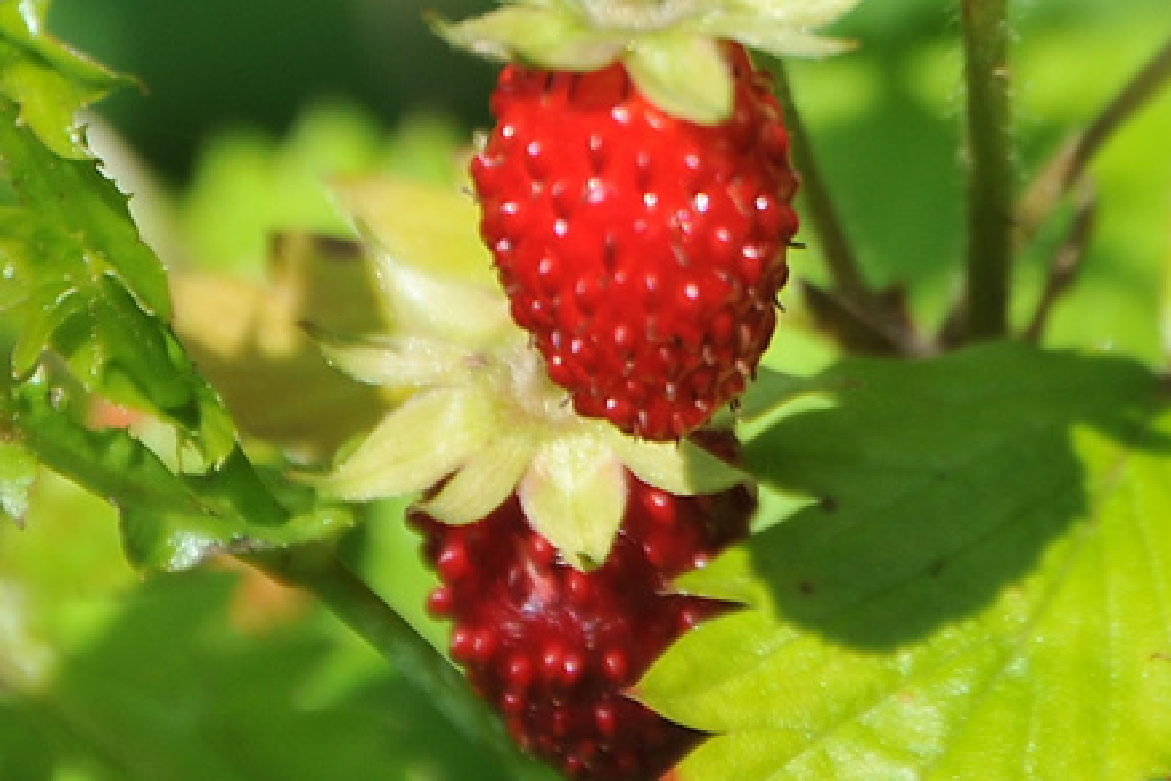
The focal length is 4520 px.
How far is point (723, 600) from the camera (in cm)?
15.6
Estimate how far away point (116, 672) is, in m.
0.18
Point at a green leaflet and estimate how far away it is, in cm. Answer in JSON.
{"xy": [937, 696], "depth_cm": 15.4}
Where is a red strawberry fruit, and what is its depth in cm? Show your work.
Pixel: (640, 236)
Edge pixels: (578, 76), (704, 426)
Size in pixels = sqrt((704 - 578)**2 + (426 - 76)**2) = 372 px
True size ~ 1.1 cm
Depth = focal length * true size / size in pixels = 4520 * 1.1 / 372 = 13.4 cm
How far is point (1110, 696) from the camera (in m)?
0.15
